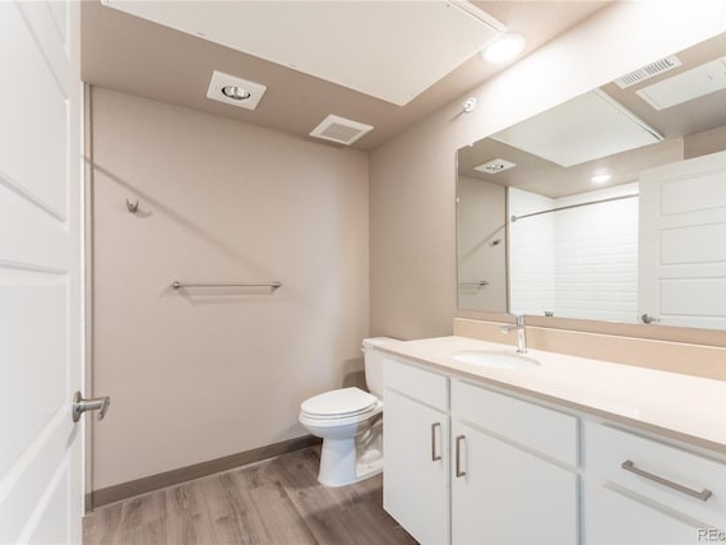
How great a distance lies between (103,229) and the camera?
6.26ft

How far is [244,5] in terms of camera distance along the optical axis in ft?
4.08

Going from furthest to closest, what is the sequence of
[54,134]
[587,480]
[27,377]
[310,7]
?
[310,7] → [587,480] → [54,134] → [27,377]

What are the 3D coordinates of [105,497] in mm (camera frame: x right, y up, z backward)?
(-1364, -1191, -1866)

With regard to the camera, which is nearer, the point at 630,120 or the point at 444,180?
the point at 630,120

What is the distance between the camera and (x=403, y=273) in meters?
2.41

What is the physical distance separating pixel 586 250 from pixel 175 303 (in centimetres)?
218

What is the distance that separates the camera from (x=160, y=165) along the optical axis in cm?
205

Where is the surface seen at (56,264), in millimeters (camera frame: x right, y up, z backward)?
(-631, 16, -730)

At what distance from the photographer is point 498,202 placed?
181cm

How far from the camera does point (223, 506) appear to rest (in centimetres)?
185

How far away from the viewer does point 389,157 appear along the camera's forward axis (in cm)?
255

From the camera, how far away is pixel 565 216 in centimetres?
152

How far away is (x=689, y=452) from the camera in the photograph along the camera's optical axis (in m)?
0.71

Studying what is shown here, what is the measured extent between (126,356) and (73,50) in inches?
63.1

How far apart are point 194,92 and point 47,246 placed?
63.2 inches

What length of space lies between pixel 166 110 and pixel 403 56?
1449 mm

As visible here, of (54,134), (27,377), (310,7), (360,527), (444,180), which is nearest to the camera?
(27,377)

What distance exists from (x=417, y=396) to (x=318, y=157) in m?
1.87

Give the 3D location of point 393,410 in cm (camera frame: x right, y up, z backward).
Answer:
(15, -65, -161)

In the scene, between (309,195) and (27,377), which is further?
(309,195)

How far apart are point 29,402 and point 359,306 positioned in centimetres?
223

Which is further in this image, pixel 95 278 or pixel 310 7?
pixel 95 278
